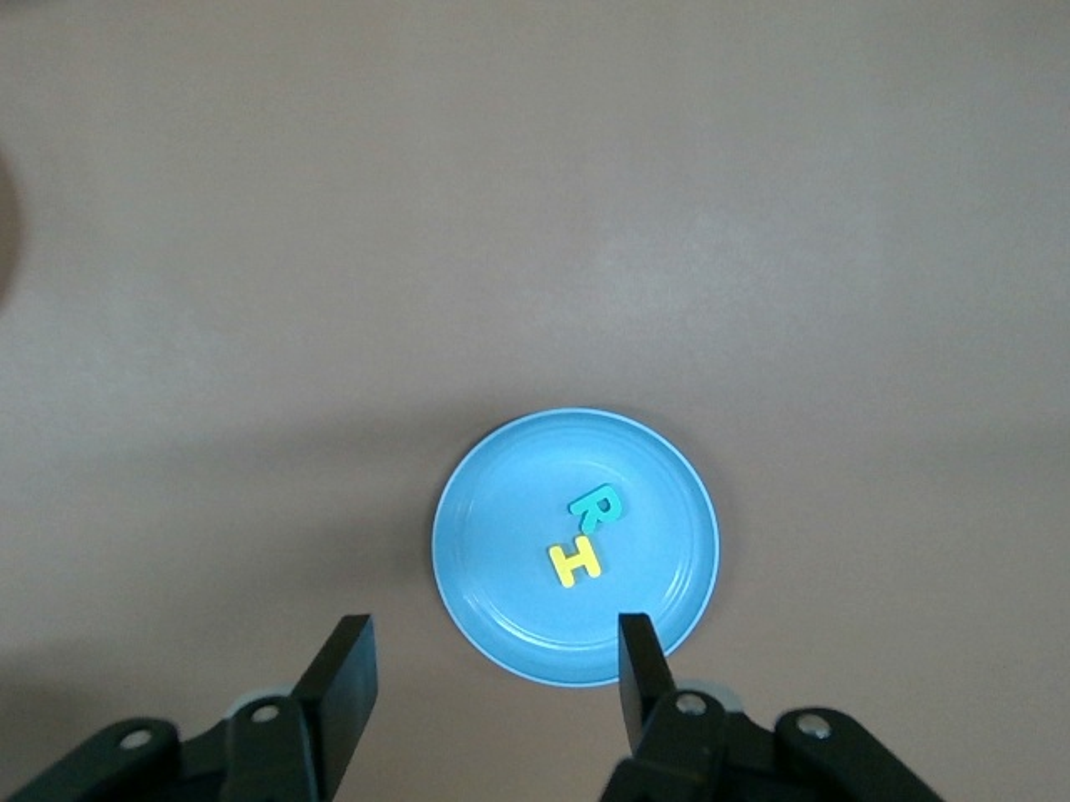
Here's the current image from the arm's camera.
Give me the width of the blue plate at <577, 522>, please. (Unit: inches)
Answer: Somewhere near 7.7in.
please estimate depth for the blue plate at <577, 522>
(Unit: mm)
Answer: 462mm.
